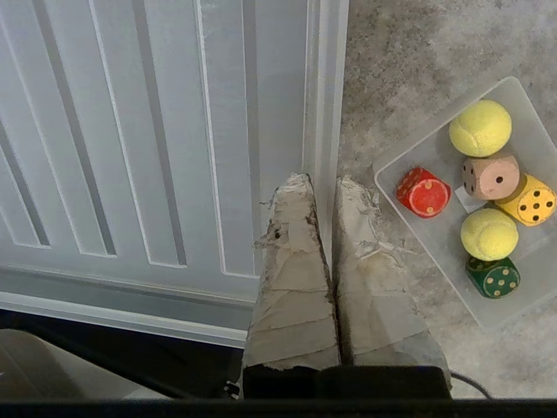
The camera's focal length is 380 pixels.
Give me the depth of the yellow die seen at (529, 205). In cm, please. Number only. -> 44.1
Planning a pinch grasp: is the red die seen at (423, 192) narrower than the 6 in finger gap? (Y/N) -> Y
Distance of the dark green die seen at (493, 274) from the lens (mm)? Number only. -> 473
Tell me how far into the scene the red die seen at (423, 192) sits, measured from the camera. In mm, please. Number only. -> 437
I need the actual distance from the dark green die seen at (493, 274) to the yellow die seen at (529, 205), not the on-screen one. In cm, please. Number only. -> 9.7
